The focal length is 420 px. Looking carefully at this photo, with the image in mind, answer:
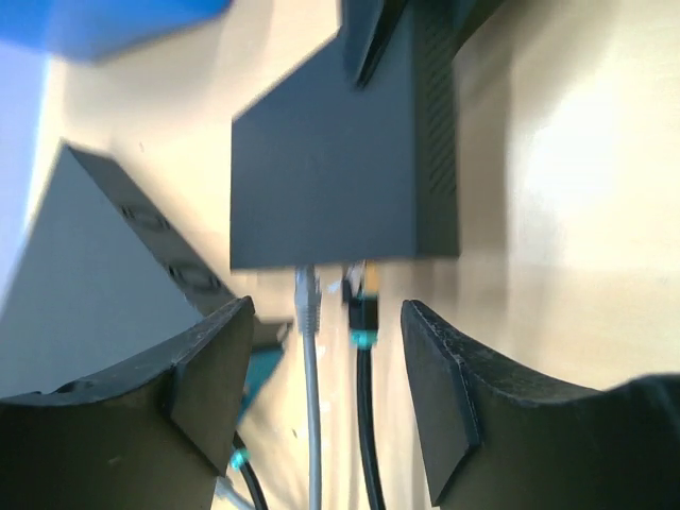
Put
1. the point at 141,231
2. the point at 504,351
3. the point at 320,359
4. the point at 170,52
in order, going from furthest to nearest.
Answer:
the point at 170,52 → the point at 141,231 → the point at 320,359 → the point at 504,351

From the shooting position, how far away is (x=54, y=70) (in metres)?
0.500

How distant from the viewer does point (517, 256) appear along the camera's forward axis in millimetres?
190

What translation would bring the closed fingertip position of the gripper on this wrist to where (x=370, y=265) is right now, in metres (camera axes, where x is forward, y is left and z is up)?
(0.019, -0.017, 0.015)

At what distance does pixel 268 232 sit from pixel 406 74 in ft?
0.349

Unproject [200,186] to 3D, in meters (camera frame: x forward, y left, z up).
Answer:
(0.324, 0.111, 0.058)

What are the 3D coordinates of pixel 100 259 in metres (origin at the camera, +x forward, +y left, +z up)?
(0.313, 0.184, 0.001)

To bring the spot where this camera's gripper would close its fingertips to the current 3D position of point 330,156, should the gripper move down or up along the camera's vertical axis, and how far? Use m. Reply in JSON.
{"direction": "up", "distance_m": 0.060}

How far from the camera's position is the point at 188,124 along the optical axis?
33.9 cm

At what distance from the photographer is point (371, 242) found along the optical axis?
0.508 feet

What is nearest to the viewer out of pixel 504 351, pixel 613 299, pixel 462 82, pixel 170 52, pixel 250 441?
pixel 613 299

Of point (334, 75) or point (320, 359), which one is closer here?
point (334, 75)

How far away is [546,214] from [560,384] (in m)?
0.128

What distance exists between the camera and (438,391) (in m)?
0.092

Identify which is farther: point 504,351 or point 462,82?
point 462,82

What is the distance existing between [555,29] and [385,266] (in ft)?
0.451

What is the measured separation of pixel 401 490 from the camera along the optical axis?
0.690ft

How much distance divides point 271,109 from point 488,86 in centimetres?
11.0

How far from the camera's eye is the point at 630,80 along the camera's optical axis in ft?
0.557

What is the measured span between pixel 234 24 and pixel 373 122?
0.228m

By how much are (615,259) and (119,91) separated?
0.444 metres

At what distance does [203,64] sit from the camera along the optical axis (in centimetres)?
33.5

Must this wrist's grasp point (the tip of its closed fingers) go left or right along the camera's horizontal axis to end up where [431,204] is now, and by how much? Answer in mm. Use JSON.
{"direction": "right", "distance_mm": 37}

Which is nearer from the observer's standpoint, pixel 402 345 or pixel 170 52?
pixel 402 345

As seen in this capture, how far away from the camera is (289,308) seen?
26.3cm

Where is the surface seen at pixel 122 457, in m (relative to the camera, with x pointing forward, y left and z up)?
(0.063, 0.034, -0.030)

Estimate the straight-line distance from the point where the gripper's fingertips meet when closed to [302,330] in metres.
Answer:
0.071
